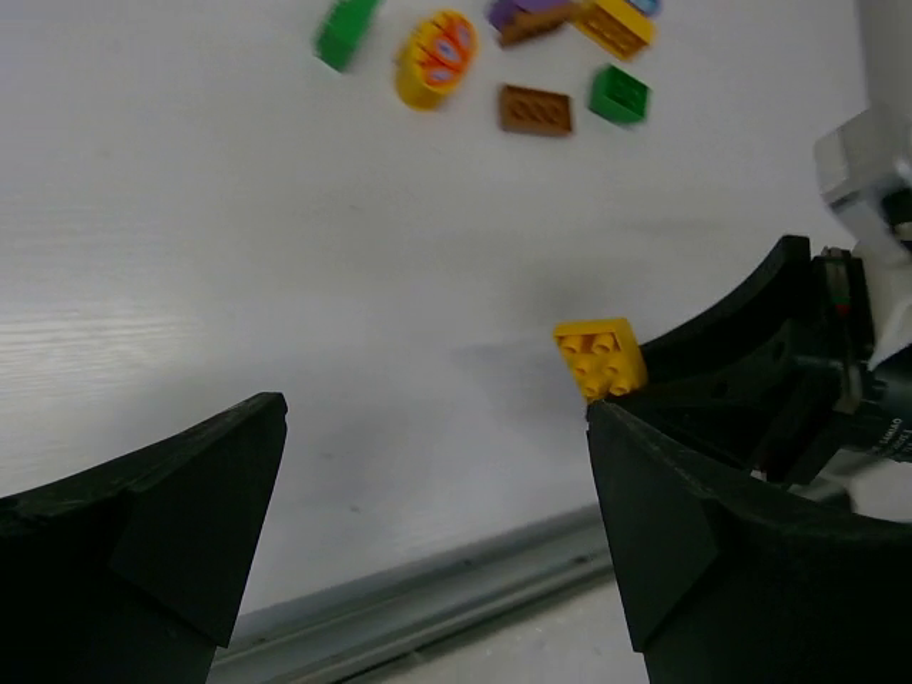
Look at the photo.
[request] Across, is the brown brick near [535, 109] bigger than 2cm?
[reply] Yes.
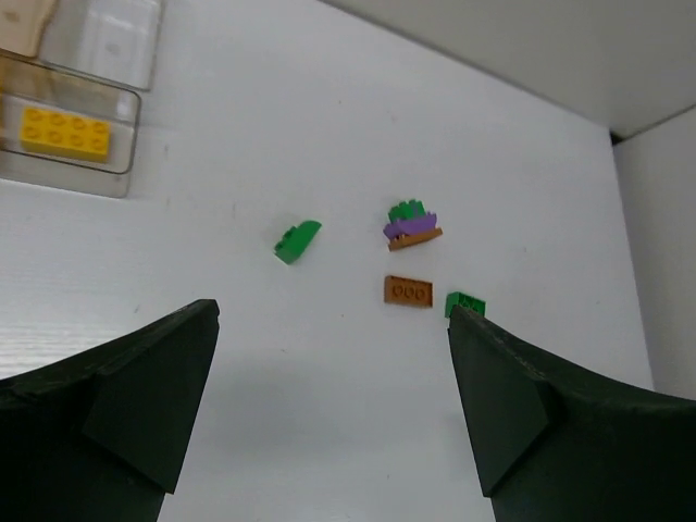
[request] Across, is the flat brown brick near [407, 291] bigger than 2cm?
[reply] Yes.
